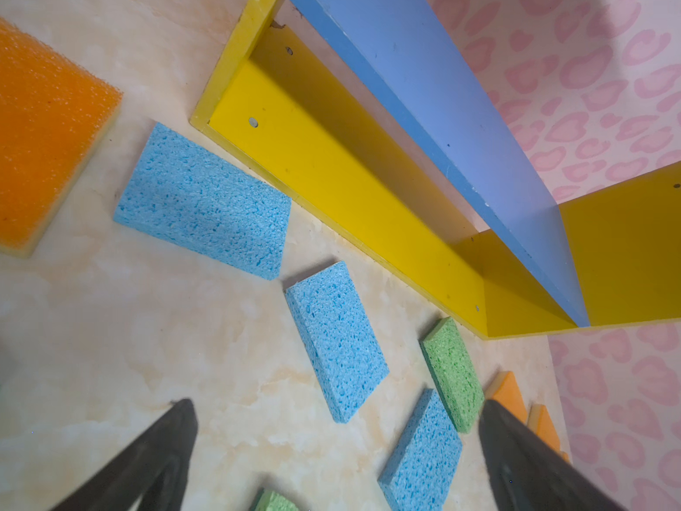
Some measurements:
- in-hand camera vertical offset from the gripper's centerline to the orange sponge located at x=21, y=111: 7.9 centimetres up
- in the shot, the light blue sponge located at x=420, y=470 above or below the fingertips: below
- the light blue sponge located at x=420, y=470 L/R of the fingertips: right
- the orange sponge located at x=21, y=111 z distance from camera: 16.3 centimetres
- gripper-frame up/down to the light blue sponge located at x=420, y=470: 22.8 centimetres down
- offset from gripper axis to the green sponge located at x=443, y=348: 14.1 centimetres right, 18.4 centimetres down
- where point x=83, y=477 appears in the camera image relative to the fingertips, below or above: below
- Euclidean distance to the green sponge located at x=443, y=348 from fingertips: 31.6 centimetres
